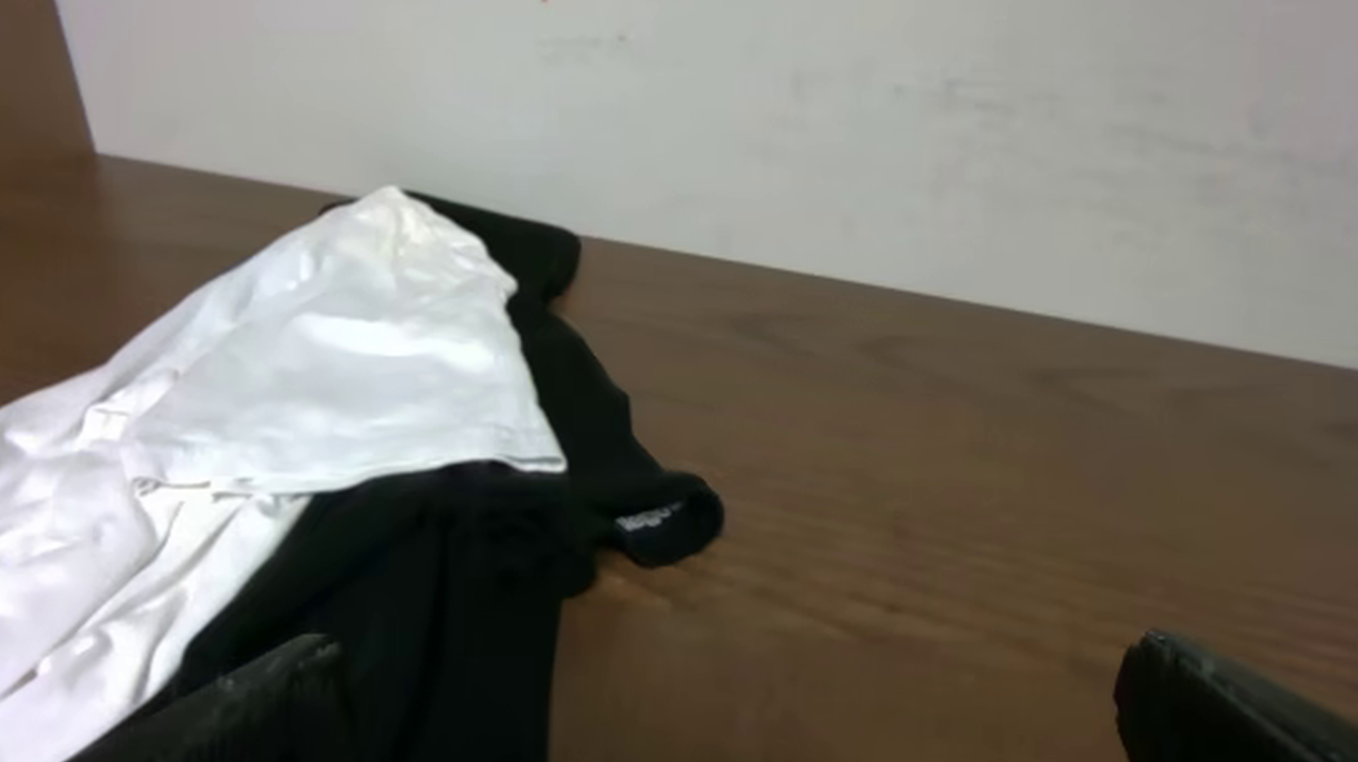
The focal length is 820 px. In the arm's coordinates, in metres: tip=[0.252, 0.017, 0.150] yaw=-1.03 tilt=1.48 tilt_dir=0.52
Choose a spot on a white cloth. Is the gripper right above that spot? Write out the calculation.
White cloth: pixel (329, 374)
Spot straight below the gripper: below the picture
Error right in the picture ~ -0.166 m
Error up in the picture ~ 0.255 m
Picture right, in the arm's axes = (cos(yaw), sin(yaw)) = (cos(-1.03), sin(-1.03)) = (0.515, -0.857)
Picture up, in the arm's axes = (-sin(yaw), cos(yaw)) = (0.857, 0.515)
Move = error right * picture right + error up * picture up = -0.166 * (0.515, -0.857) + 0.255 * (0.857, 0.515) = (0.133, 0.274) m
Goal = tip + move = (0.252, 0.017) + (0.133, 0.274) = (0.385, 0.291) m
Length of the move = sqrt(0.133**2 + 0.274**2) = 0.305 m
Lined up (within 0.02 m)? 0.305 >= 0.02, so no
